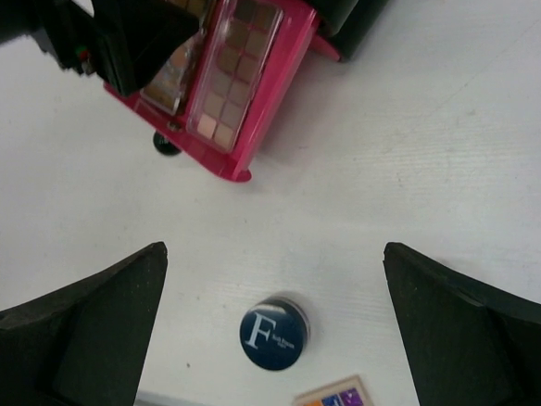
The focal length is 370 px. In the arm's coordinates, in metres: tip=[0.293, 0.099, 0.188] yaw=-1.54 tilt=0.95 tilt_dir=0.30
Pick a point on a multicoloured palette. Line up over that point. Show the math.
Multicoloured palette: pixel (340, 398)
Spot straight below the gripper: (350, 231)
Offset right in the image ≈ -0.013 m
Offset up in the image ≈ -0.156 m
Image right, in the arm's axes = (cos(yaw), sin(yaw)) = (cos(-1.54), sin(-1.54)) = (0.031, -1.000)
Image up, in the arm's axes = (-sin(yaw), cos(yaw)) = (1.000, 0.031)
Move = offset right × image right + offset up × image up = -0.013 × (0.031, -1.000) + (-0.156) × (1.000, 0.031) = (-0.156, 0.008) m
New position = tip + move = (0.293, 0.099) + (-0.156, 0.008) = (0.137, 0.107) m
Length of the move = √((-0.156)² + 0.008²) = 0.156 m
Lined up to begin with (within 0.02 m)? 0.156 ≥ 0.02, so no
